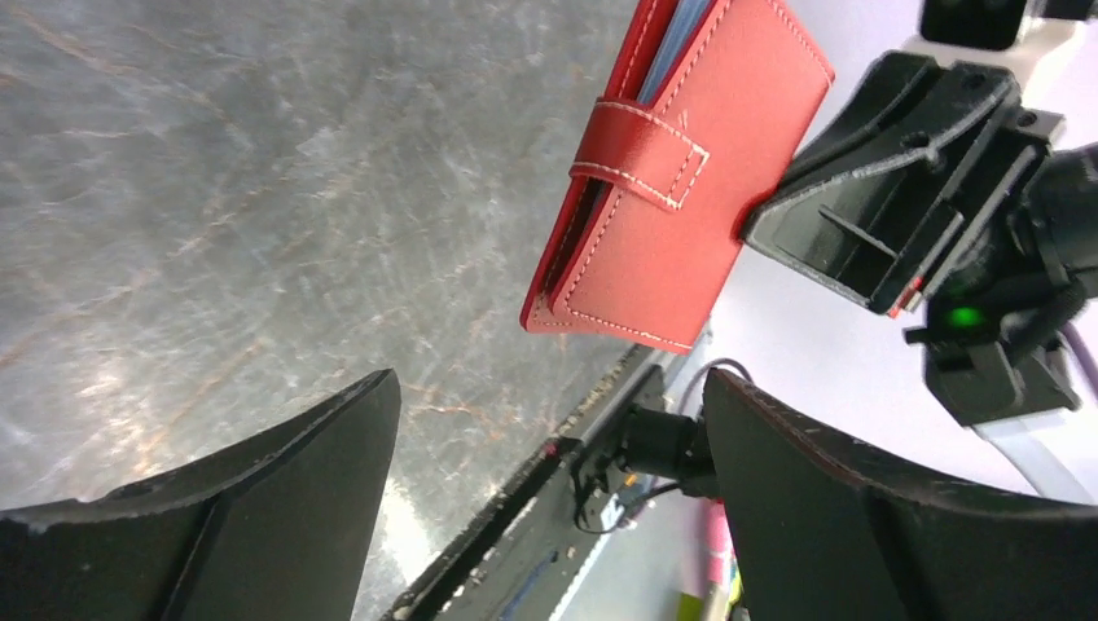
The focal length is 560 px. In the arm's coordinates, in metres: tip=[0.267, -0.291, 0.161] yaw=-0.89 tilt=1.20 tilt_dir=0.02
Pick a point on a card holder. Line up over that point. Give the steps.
Card holder: at (684, 158)
Where the gripper would land: (238, 348)
Error right in the picture: about 0.033 m
Error up in the picture: about 0.062 m
Picture right, in the arm's axes = (cos(yaw), sin(yaw)) = (cos(-0.89), sin(-0.89)) = (0.629, -0.777)
Picture up, in the arm's axes = (-sin(yaw), cos(yaw)) = (0.777, 0.629)
Move = error right * picture right + error up * picture up = 0.033 * (0.629, -0.777) + 0.062 * (0.777, 0.629) = (0.069, 0.013) m
Goal = tip + move = (0.267, -0.291) + (0.069, 0.013) = (0.336, -0.278) m
Distance to move = sqrt(0.069^2 + 0.013^2) = 0.070 m
Lined up to begin with (within 0.02 m)? 0.070 >= 0.02, so no
